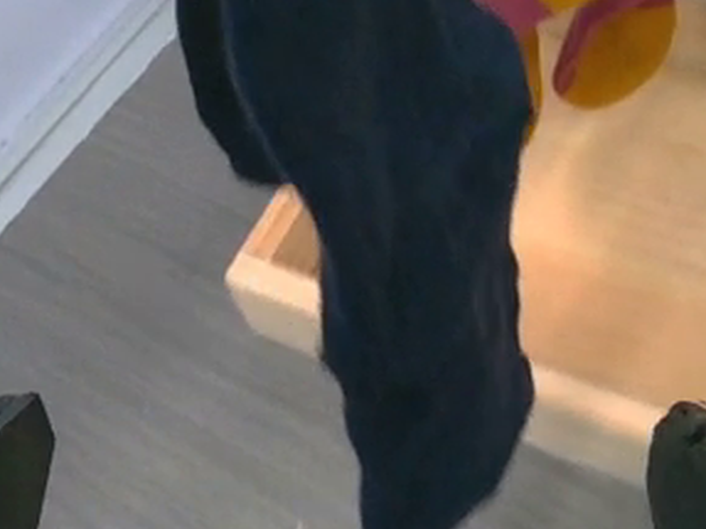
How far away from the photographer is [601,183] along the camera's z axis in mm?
525

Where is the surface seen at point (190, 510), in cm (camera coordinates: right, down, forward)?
(-7.3, 11.2, 47.9)

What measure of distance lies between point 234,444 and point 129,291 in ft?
0.356

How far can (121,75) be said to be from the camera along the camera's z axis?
64.2 centimetres

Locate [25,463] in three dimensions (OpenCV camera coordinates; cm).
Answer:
(-4.4, 2.7, 14.2)

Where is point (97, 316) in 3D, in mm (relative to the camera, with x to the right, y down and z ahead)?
(-131, 27, 545)

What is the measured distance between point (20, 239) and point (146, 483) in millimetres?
170

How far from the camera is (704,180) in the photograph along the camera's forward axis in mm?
514

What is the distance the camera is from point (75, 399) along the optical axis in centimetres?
52.1

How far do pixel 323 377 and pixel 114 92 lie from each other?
0.781ft

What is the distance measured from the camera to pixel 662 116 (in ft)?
1.766

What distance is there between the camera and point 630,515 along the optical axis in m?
0.441

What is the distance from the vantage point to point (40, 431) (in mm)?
153

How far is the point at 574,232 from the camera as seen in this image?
51.3cm

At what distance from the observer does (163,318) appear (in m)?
0.538
